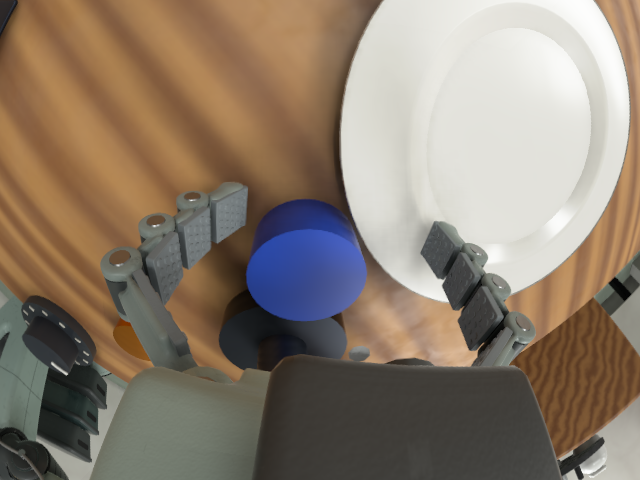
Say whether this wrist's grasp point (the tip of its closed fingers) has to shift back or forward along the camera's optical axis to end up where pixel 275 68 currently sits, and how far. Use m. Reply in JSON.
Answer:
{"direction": "back", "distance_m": 0.028}

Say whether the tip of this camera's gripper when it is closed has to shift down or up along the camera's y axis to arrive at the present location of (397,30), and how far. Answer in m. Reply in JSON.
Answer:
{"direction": "up", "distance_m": 0.083}

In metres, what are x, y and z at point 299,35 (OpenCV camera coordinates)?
(-0.010, -0.101, 0.113)

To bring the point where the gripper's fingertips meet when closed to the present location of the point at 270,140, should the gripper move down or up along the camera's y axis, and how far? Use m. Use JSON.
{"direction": "up", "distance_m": 0.040}

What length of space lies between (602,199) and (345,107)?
244 millimetres

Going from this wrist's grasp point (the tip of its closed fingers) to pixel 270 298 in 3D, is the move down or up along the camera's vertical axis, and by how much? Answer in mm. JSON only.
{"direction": "down", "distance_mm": 46}

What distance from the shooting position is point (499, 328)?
89 millimetres

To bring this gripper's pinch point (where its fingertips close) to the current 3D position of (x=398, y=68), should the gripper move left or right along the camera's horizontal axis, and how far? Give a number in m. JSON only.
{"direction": "right", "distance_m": 0.029}

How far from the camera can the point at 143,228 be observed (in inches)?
3.50

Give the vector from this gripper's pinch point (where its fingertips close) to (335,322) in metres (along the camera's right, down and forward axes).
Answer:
(0.003, 0.071, 0.043)

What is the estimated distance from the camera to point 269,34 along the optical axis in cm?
11.1

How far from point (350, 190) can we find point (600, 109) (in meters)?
0.212

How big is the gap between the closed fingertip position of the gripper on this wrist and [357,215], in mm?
13

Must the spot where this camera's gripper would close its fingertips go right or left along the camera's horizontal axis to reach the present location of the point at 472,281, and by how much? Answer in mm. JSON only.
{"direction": "right", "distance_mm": 58}

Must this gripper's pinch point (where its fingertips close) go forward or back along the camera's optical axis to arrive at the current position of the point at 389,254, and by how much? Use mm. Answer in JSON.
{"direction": "forward", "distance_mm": 21}

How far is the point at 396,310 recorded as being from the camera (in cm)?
22.4

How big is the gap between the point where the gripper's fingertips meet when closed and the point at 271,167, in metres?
0.044

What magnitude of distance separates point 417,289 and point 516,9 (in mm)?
194

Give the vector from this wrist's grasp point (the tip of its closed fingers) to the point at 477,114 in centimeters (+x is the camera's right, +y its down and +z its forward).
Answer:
(8.3, -6.0, -1.5)

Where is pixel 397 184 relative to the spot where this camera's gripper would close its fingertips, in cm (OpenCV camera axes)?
(3.4, -1.7, -0.3)
